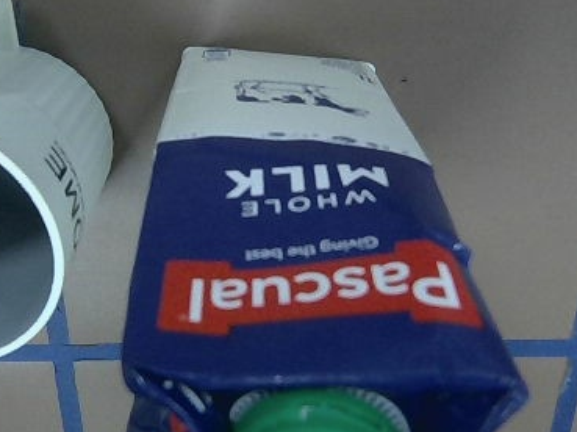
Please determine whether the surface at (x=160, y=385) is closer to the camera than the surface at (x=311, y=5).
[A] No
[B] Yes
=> [B] Yes
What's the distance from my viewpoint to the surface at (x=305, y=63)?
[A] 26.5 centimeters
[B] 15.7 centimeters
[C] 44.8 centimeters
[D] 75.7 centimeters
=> [A] 26.5 centimeters
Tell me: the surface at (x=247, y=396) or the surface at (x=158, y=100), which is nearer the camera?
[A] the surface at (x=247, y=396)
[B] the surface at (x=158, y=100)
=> [A] the surface at (x=247, y=396)
